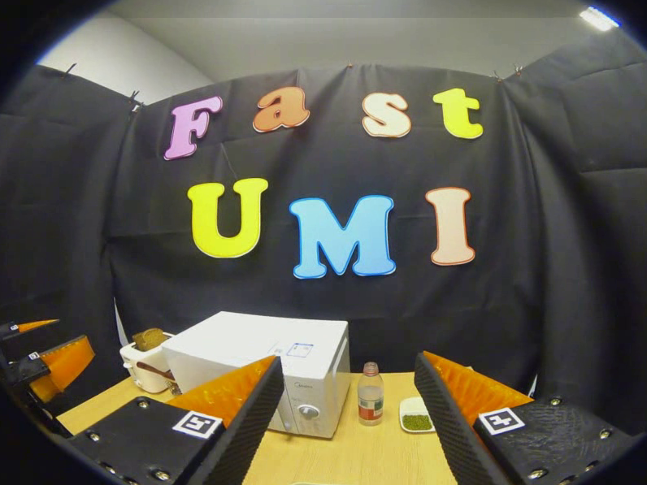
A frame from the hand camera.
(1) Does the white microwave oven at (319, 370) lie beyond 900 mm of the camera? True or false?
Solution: False
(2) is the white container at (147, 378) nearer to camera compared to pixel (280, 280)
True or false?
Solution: True
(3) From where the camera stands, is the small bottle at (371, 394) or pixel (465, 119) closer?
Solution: Depth-wise, of the small bottle at (371, 394) and pixel (465, 119), the nearer is the small bottle at (371, 394).
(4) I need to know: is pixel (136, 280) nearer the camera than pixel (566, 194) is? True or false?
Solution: False
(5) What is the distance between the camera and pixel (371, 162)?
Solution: Looking through the camera, pixel (371, 162) is about 837 mm away.
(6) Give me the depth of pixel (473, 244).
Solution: The depth of pixel (473, 244) is 788 mm.
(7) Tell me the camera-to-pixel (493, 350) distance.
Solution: From where the picture was taken, pixel (493, 350) is about 739 mm away.
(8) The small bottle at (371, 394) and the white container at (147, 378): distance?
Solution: The straight-line distance between the small bottle at (371, 394) and the white container at (147, 378) is 621 mm.
